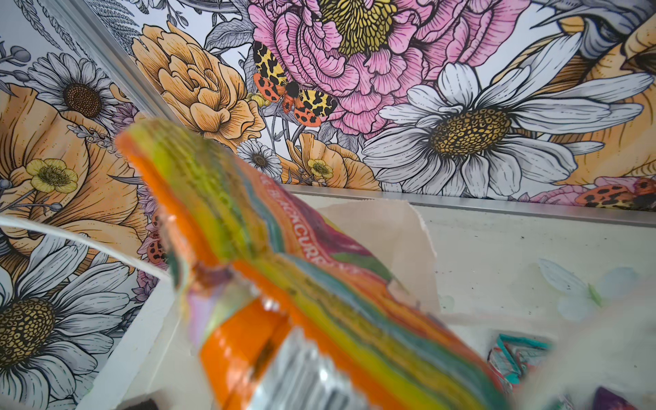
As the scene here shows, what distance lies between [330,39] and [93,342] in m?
0.710

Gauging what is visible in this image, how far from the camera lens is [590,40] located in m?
0.237

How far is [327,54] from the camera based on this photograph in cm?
33.4

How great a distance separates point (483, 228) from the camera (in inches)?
15.53

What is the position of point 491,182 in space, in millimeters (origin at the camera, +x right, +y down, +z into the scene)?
(302, -58, 408)

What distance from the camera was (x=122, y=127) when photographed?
492mm

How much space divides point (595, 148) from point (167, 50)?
0.693 m

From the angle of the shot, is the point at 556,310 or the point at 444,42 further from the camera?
the point at 556,310

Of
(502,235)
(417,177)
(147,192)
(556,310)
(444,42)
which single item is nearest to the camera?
(444,42)

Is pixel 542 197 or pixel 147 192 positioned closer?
pixel 542 197

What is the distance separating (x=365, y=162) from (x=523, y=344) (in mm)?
351

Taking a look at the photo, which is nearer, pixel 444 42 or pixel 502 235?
pixel 444 42

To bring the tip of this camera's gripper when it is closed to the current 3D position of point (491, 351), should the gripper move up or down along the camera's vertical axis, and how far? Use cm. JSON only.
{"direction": "down", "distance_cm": 10.4}

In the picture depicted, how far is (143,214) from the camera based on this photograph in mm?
547

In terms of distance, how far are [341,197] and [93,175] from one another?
0.507 m

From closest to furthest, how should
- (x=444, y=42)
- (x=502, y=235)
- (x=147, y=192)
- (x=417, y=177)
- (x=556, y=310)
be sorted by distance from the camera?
(x=444, y=42)
(x=556, y=310)
(x=502, y=235)
(x=417, y=177)
(x=147, y=192)

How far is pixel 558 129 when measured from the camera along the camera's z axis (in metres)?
0.308

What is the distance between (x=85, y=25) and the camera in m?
0.412

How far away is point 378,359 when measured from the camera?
0.214 ft

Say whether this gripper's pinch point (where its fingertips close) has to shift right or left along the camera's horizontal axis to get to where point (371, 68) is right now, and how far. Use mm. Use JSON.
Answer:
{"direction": "right", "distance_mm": 73}

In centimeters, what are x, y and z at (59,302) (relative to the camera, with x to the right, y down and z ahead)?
(-49.7, 15.0, 43.2)

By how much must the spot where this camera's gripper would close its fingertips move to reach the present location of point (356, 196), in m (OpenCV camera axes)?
(0.081, -0.094, 0.435)

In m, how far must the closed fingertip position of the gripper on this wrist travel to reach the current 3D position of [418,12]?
0.340

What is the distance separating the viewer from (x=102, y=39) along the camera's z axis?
0.431 meters

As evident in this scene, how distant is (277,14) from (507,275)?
0.486 meters

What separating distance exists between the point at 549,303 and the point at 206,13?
0.630 meters

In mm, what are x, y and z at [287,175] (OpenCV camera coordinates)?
(-91, -102, 604)
